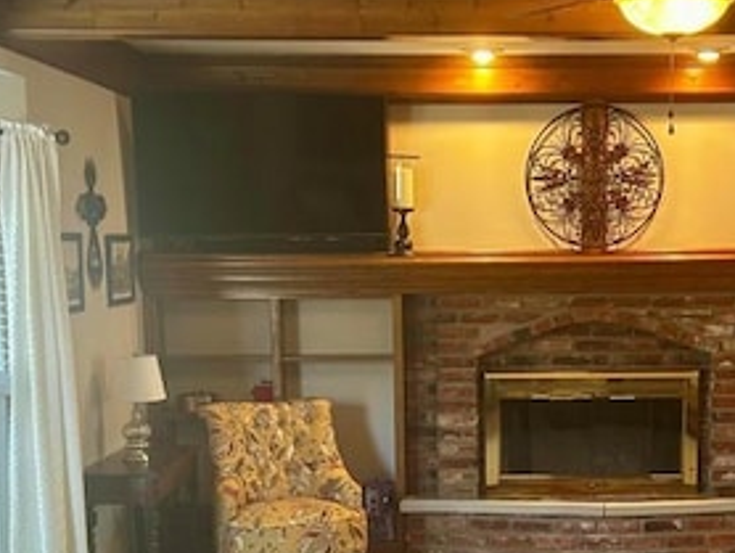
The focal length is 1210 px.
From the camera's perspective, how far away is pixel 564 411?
650cm

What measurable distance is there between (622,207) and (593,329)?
68 centimetres

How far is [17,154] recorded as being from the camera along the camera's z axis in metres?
4.86

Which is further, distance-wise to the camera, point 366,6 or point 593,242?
point 593,242

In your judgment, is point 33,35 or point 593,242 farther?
point 593,242

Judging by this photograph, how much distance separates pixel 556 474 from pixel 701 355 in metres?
1.02

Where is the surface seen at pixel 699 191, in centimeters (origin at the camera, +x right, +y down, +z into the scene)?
(179, -46, 644)

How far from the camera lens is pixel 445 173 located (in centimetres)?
661

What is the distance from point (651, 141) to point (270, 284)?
2.16 meters

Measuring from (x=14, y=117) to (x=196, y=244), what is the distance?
1634 mm

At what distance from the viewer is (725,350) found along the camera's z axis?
6186 millimetres

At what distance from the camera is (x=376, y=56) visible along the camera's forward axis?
634cm

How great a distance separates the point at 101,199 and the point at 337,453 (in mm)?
1668

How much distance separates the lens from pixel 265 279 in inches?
252

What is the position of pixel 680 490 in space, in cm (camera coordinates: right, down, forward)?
(167, 114, 625)

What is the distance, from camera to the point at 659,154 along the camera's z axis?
6441 mm

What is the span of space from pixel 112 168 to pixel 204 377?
4.18ft

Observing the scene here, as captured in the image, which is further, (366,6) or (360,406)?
(360,406)

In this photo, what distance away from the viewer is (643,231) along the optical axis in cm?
646

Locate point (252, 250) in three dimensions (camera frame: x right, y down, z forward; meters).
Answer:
(-0.59, -0.13, 6.45)

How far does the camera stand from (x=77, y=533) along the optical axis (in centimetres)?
494
